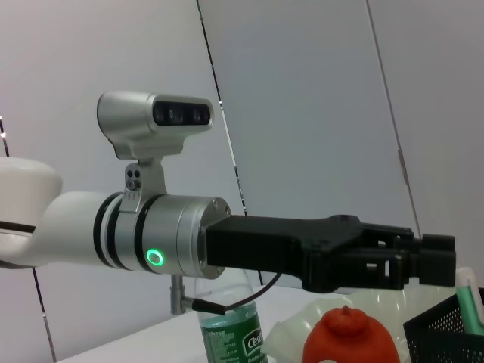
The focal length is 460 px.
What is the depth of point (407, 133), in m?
0.603
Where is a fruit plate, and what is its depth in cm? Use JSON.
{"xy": [299, 336], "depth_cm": 49.1}
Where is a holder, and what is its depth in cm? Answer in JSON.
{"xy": [446, 336], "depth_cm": 24.9}
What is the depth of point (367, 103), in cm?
65.0
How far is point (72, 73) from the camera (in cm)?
82.3
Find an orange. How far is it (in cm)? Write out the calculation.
Pixel: (349, 341)
Edge pixels: (309, 334), (389, 334)
Size in the image = 389 - 309 = 80 px
Physical size ≈ 7.5 cm
Depth = focal length * physical size / size in the image = 460 * 7.5 / 80 = 43.1 cm
